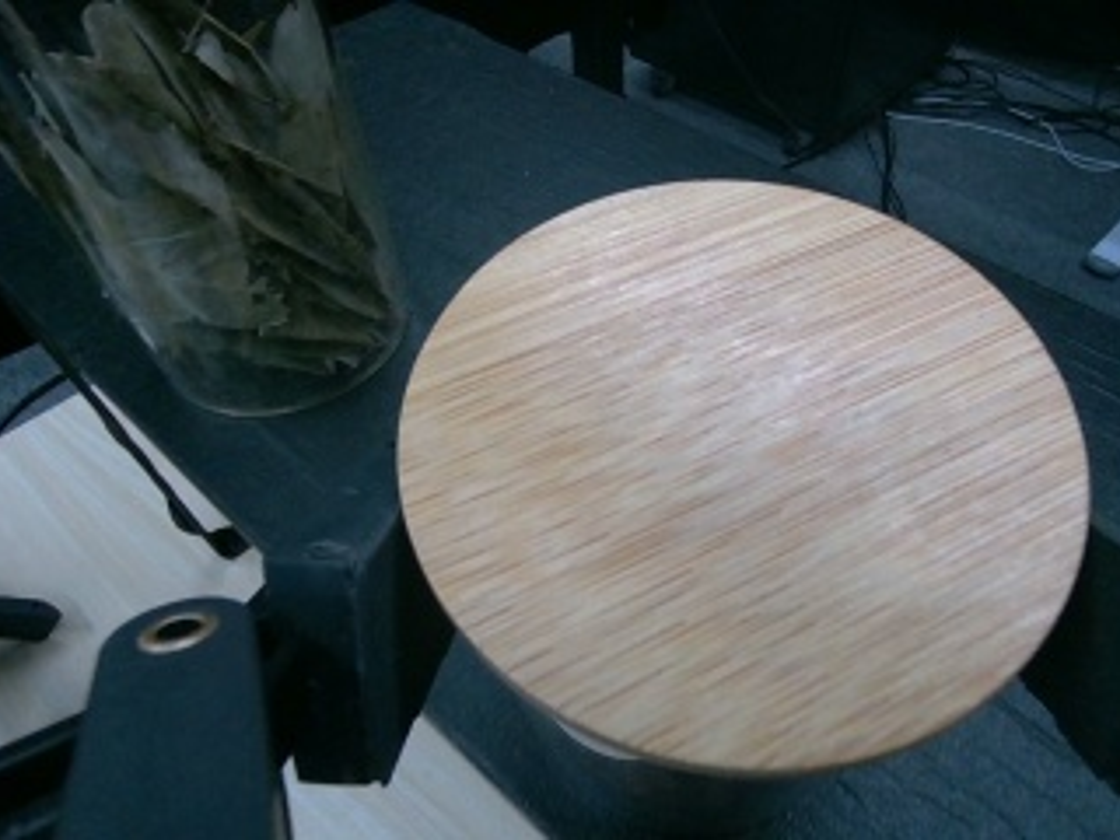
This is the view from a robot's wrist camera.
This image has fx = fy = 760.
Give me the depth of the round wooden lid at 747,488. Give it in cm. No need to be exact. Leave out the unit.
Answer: 6
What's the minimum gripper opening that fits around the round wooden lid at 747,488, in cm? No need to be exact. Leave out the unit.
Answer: 6
